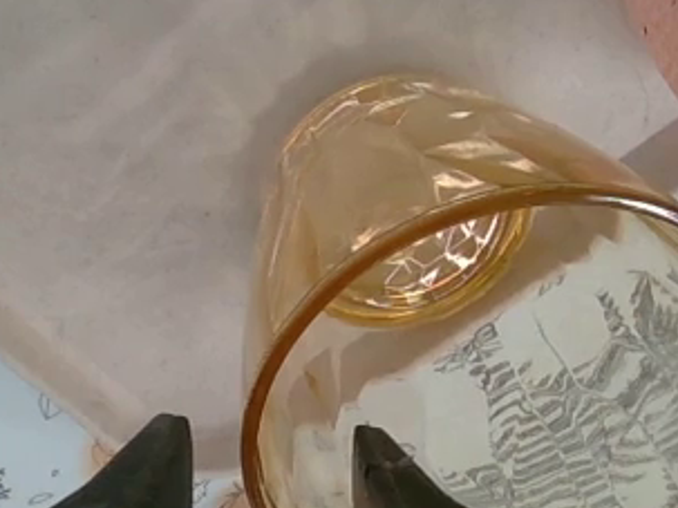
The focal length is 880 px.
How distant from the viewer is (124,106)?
0.194m

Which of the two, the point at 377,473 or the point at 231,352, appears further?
the point at 231,352

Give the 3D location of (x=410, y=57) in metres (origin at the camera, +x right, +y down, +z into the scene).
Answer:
(0.015, -0.043, 0.200)

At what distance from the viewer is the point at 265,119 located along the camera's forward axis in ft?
0.662

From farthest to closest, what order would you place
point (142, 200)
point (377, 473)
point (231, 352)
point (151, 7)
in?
1. point (231, 352)
2. point (142, 200)
3. point (151, 7)
4. point (377, 473)

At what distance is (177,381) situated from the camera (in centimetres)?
23.1

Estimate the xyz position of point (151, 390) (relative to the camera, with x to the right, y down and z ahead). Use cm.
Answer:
(-5.1, 3.7, 23.1)

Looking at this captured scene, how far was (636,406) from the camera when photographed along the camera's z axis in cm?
16.5

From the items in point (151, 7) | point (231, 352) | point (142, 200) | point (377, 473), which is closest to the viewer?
point (377, 473)

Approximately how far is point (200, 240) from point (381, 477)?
0.105m

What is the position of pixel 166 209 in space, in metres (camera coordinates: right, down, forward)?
(-0.041, -0.010, 0.208)

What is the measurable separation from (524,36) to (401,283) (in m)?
0.061

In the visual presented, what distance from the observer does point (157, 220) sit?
209 mm

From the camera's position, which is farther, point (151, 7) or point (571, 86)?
point (571, 86)

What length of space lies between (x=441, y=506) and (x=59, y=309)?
0.142 metres

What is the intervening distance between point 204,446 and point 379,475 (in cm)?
12.8

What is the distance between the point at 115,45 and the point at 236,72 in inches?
1.05

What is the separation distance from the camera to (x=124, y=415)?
9.17 inches

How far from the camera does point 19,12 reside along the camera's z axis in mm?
181

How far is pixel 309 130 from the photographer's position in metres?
0.202

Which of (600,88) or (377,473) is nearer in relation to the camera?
(377,473)

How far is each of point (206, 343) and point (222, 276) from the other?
0.020 meters

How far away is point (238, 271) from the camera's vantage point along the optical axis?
219 mm
